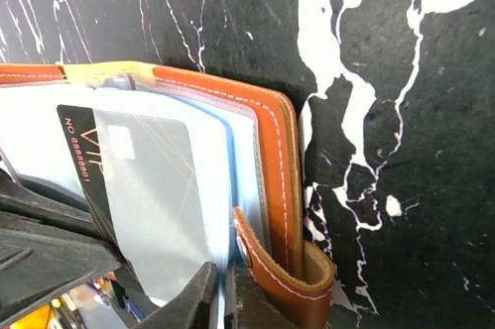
Approach-axis distance from fingertips to the wallet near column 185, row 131, please. Reply in plain English.
1.3 cm ahead.
What is the current distance between the fingertips and the card holder near column 291, row 269? Reply in plain English.
Approximately 4.0 cm.
how far sideways is the wallet from the tool tip
Reply in plain English.
Maybe 0.8 cm left.
